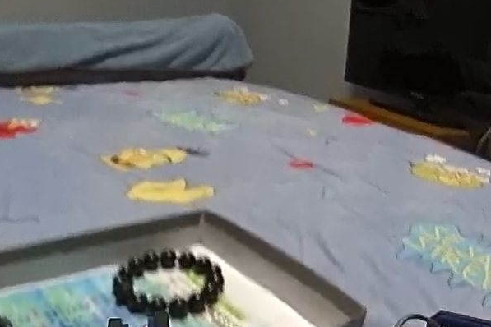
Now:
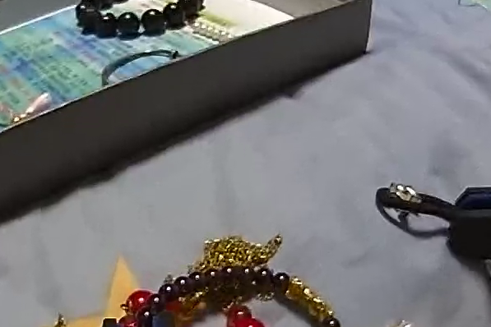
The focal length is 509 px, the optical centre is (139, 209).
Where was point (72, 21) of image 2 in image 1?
[108, 289]
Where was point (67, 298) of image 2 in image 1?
out of view
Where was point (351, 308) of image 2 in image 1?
out of view
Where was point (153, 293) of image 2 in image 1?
out of view
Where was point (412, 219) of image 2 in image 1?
out of view
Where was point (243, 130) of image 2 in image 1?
out of view
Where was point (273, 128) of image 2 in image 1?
out of view
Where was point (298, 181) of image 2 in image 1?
out of view
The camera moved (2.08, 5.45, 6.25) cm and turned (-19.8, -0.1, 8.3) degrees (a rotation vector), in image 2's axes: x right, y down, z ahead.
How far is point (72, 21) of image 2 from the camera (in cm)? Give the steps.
Same point in image 1: (108, 289)
Lens distortion: too large to triangulate
Depth ≈ 32.3 cm
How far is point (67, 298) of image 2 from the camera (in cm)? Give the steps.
Same point in image 1: out of view, so can't triangulate
Depth ≈ 15.4 cm
